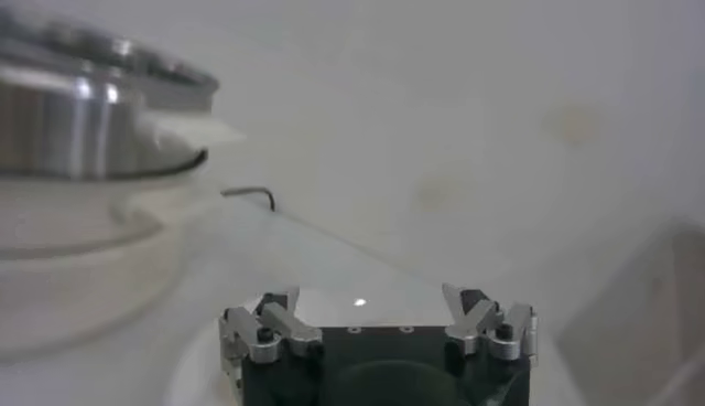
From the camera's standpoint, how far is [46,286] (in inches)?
10.87

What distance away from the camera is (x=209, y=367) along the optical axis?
0.292 metres

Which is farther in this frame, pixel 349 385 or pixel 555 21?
pixel 555 21

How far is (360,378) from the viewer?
0.132 metres

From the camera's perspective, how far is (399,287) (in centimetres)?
59.7

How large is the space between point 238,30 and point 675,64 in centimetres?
65.4

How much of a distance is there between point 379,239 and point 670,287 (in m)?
0.410

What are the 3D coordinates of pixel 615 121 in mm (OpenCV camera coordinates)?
(337, -114, 465)

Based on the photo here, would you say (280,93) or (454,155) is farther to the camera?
(280,93)

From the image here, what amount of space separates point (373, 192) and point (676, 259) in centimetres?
42.6

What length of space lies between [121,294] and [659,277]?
63.5 centimetres

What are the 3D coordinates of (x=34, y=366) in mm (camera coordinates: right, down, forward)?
(-208, 102, 234)

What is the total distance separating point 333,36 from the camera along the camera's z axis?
59.2 cm

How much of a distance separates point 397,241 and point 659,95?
1.304ft

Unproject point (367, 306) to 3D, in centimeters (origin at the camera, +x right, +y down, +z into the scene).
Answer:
(1.7, 13.2, 49.9)

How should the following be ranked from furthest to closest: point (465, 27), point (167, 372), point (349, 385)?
point (465, 27)
point (167, 372)
point (349, 385)

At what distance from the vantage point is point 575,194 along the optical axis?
500mm

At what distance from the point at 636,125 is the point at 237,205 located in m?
0.536

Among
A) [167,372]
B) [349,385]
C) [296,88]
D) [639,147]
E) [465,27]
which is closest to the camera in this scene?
[349,385]

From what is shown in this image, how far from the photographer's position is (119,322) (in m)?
0.276

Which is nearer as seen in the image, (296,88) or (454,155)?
(454,155)

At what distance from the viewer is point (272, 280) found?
42.4 cm

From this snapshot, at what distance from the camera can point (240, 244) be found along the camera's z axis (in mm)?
450
